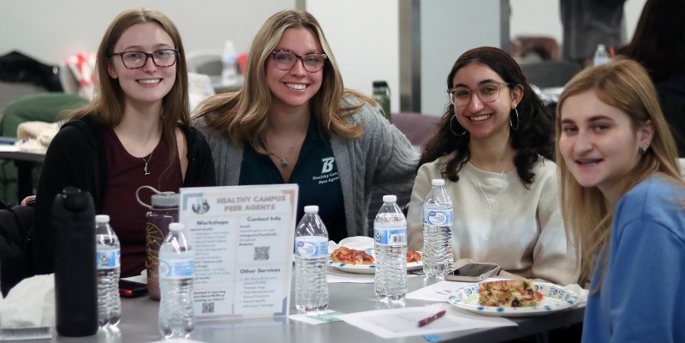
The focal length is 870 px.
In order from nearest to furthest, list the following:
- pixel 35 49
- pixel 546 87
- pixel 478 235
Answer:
pixel 478 235
pixel 546 87
pixel 35 49

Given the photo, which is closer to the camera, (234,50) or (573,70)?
(573,70)

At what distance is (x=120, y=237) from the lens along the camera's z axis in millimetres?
2561

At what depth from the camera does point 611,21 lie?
6797 millimetres

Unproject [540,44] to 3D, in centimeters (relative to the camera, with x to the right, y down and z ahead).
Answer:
(181, -116, 796)

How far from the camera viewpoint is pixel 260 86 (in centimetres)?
290

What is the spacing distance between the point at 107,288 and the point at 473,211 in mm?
1222

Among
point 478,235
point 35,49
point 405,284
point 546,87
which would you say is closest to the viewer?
point 405,284

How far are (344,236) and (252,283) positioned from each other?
4.12ft

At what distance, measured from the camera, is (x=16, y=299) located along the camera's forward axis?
1776mm

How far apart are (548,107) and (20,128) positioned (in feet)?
9.20

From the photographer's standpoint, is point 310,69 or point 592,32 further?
point 592,32

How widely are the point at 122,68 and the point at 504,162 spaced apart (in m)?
1.19

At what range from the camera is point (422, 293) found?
2.07 meters

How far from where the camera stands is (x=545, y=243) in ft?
8.29

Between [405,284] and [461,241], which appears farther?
[461,241]

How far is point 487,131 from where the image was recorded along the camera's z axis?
2.62m

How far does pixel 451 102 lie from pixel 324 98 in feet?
1.62

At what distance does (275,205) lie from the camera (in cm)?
185

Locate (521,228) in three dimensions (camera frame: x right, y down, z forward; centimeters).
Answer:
(53, 17, 257)

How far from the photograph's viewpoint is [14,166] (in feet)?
15.6

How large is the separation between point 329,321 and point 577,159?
63cm

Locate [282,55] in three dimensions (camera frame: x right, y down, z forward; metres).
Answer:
(-0.20, -0.39, 2.91)
